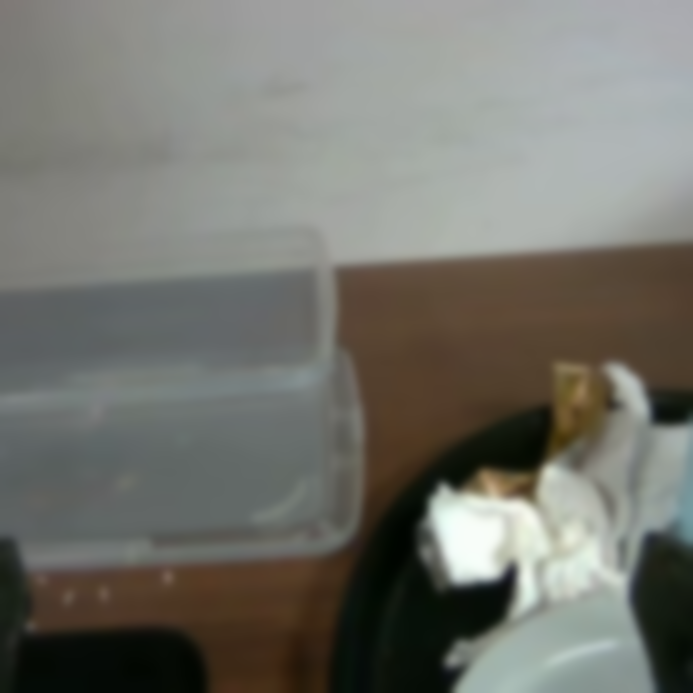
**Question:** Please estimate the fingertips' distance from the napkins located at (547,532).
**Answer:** ~20cm

